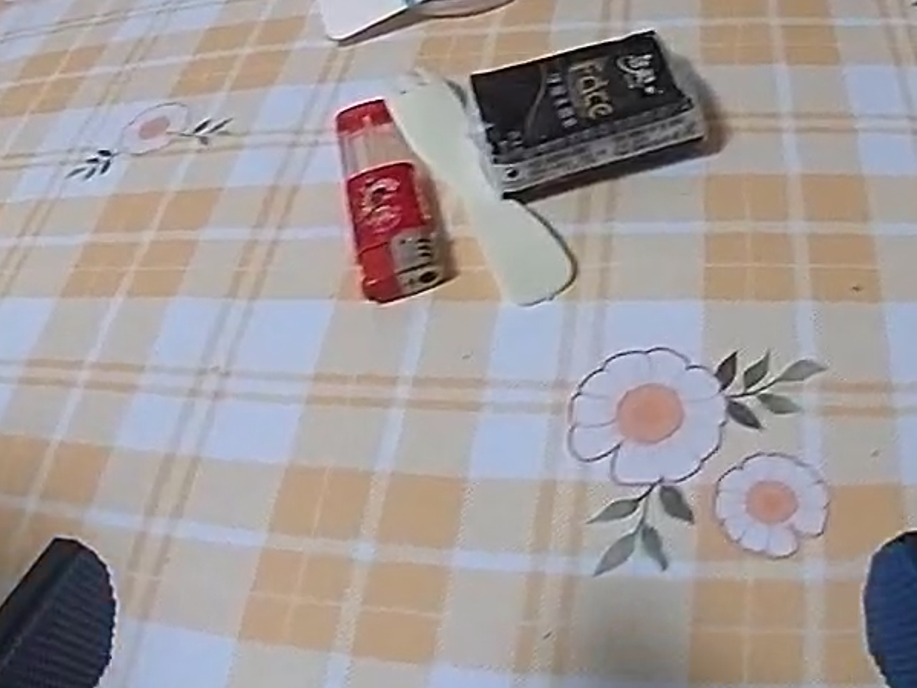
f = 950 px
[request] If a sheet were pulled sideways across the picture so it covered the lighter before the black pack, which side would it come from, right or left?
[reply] left
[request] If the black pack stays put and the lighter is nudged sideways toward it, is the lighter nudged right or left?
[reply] right
